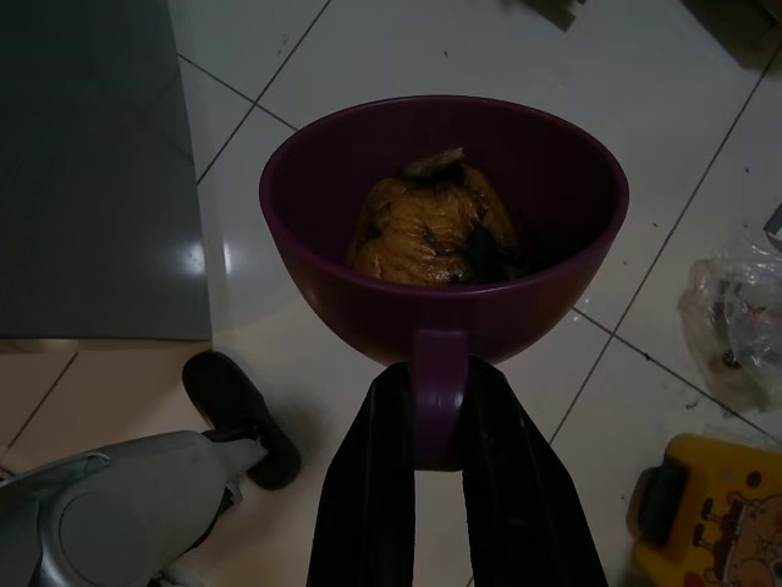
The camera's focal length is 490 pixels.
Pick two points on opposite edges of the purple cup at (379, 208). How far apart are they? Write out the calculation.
Actual span ~ 8.6 cm
Opposite edges: (286, 140), (546, 332)
Span in the image = sqrt((546 - 286)**2 + (332 - 140)**2) = 323 px
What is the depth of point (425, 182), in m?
0.153
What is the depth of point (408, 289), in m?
0.090
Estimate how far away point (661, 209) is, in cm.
66.0
